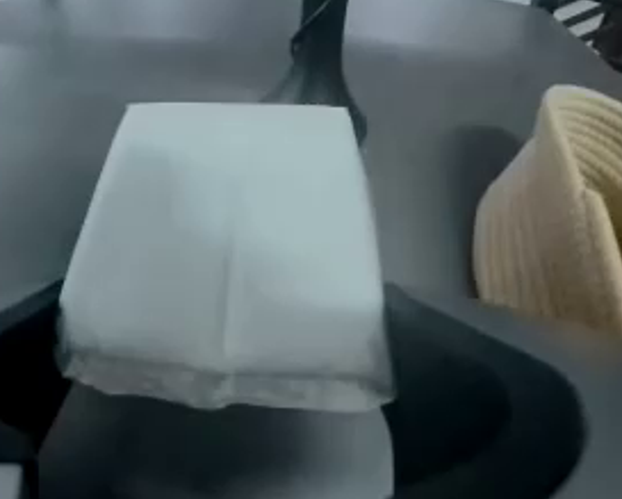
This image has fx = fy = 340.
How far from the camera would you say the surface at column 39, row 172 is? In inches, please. 8.9in.
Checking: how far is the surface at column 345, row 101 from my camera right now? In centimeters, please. 27.2cm.
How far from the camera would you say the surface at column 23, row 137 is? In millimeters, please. 242mm.
